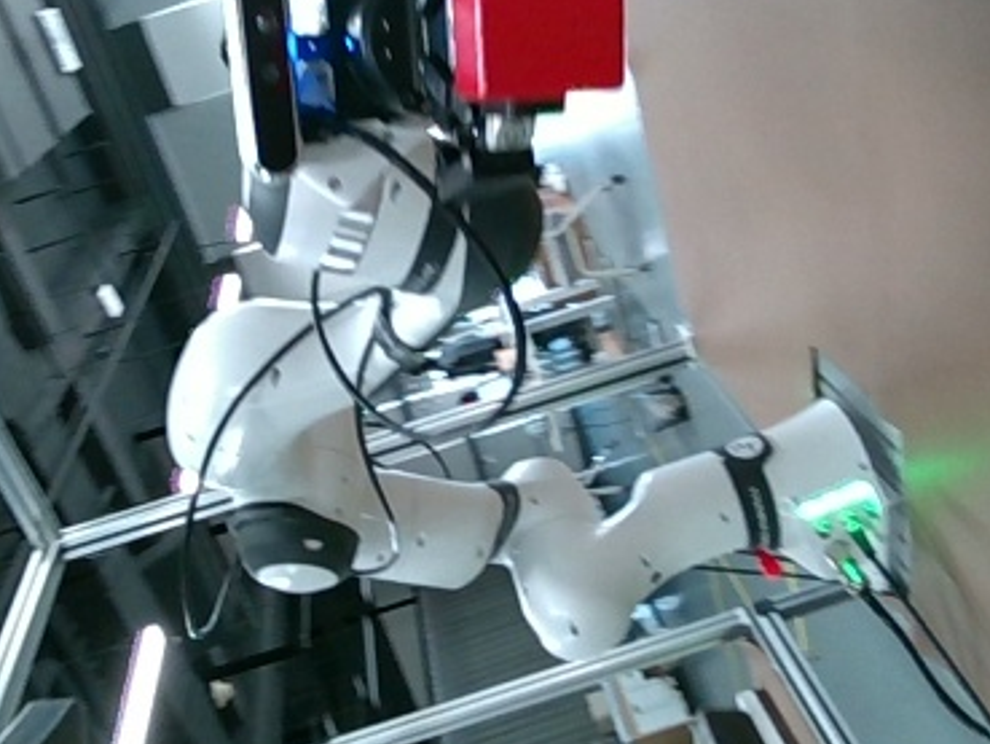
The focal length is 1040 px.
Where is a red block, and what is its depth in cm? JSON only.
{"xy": [537, 1], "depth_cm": 34.7}
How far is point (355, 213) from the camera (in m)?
0.463
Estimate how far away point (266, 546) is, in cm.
82.0
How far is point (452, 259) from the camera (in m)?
0.498
